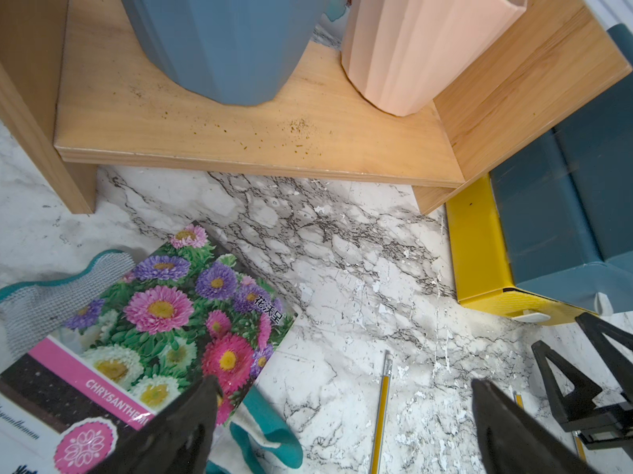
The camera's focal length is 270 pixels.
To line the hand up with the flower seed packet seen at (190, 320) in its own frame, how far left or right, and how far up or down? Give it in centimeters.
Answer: Left by 11 cm; down by 4 cm.
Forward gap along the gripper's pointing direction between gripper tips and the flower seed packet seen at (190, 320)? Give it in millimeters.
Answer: About 80 mm.
